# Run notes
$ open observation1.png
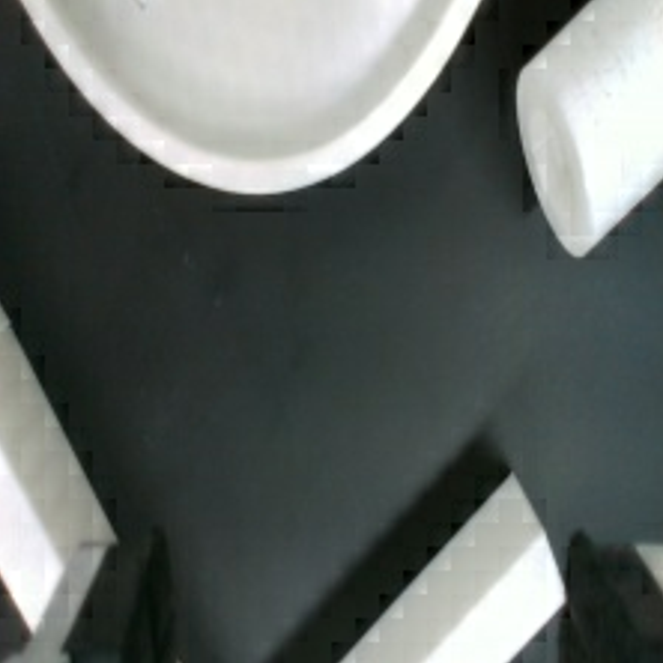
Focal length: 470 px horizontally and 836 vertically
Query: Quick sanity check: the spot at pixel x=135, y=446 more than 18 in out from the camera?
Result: no
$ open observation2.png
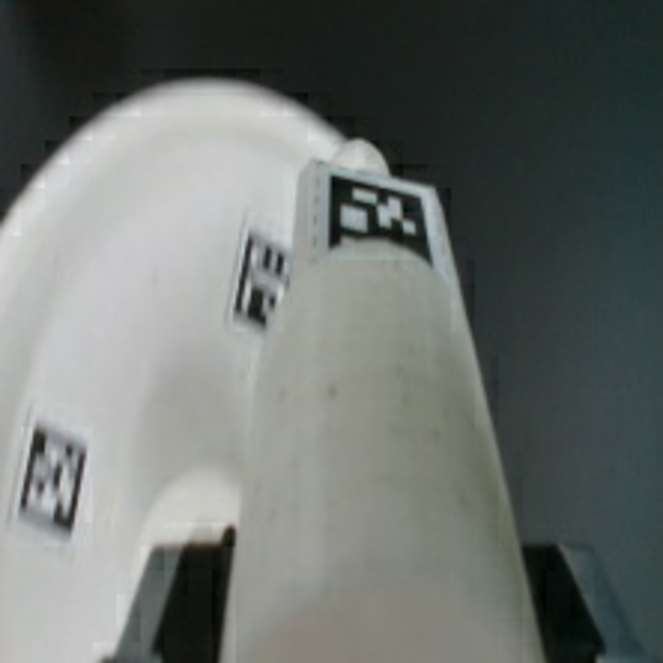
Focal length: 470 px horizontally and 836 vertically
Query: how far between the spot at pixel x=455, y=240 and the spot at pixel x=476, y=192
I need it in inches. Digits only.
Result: 0.6
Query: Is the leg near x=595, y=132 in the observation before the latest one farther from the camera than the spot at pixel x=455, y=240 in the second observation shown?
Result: no
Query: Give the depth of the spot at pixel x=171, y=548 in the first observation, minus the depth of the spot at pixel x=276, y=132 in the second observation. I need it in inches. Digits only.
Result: 1.1
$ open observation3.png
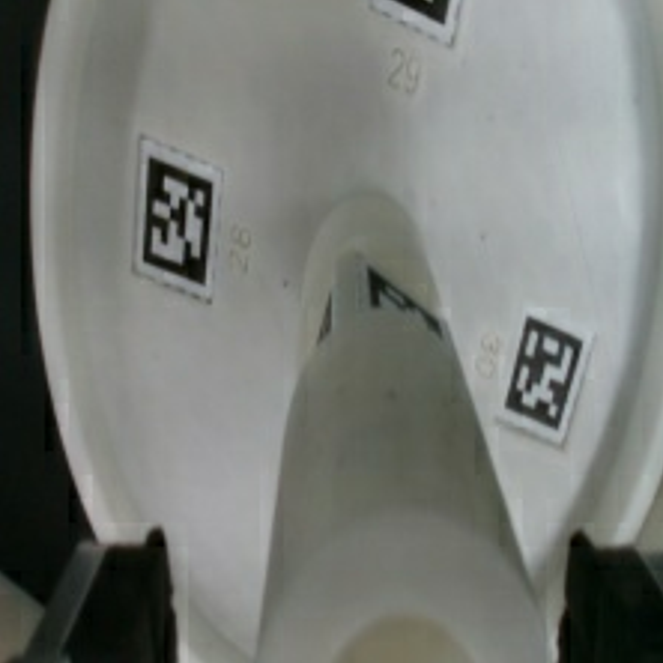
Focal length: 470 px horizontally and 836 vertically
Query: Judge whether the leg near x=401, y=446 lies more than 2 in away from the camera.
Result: yes
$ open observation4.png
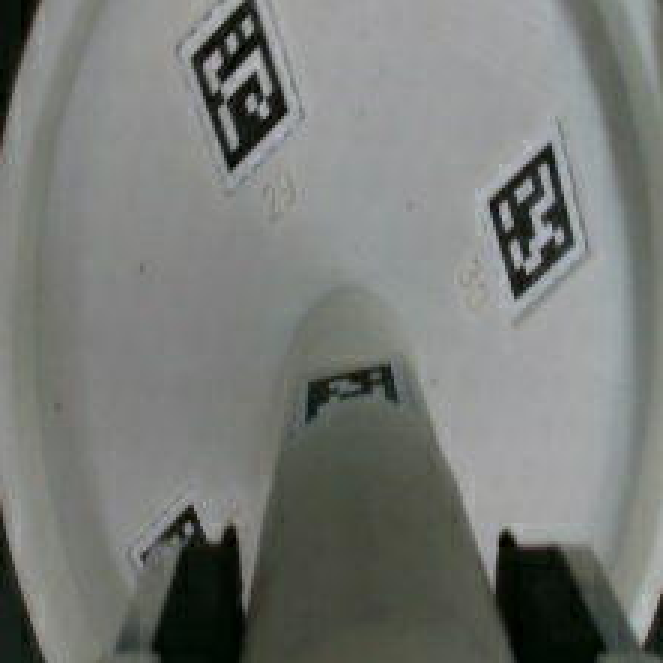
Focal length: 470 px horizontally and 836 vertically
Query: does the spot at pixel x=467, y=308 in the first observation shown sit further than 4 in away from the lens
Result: yes
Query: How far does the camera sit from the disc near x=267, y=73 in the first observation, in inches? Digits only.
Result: 6.8
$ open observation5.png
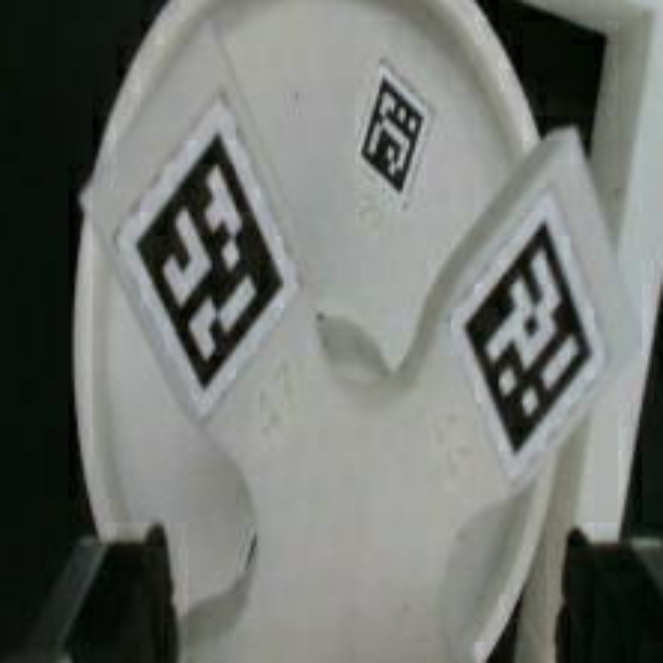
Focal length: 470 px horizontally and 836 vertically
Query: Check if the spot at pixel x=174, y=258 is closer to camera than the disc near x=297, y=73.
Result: yes
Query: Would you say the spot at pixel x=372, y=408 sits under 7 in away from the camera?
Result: yes
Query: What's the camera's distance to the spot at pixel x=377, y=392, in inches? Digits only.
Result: 3.8
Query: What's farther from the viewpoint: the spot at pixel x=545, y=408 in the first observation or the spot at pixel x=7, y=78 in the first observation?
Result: spot at pixel x=545, y=408 in the first observation
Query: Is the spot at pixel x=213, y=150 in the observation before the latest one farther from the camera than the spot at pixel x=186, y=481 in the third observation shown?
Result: no
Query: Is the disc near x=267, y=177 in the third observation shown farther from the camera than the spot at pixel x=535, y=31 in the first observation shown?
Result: no
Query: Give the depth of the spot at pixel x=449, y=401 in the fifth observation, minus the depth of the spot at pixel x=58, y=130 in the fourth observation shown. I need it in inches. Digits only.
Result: -1.2
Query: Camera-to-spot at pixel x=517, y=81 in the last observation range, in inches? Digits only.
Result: 7.5
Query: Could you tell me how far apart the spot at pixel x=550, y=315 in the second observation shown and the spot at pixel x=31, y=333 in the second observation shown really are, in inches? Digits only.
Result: 7.8
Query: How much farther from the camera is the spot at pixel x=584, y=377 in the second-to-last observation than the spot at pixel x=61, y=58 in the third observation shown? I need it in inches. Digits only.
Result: 0.8
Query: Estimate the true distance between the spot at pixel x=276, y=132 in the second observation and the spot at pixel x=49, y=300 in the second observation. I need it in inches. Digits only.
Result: 3.5
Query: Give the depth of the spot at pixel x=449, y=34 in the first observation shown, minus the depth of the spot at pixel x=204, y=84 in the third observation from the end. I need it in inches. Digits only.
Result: 1.2
